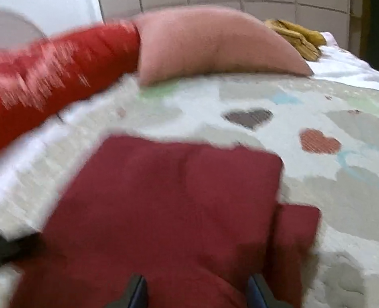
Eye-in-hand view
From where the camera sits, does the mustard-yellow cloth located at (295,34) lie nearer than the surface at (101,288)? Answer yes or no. No
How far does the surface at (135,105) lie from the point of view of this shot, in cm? The camera is 47.9 centimetres from the surface at (135,105).
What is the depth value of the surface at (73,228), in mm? Roughly 161 millimetres.
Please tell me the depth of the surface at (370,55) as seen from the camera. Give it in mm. Its depth is about 2125 millimetres.
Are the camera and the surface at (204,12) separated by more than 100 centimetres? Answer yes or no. No
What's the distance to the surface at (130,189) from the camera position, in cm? 18.7 centimetres, roughly.
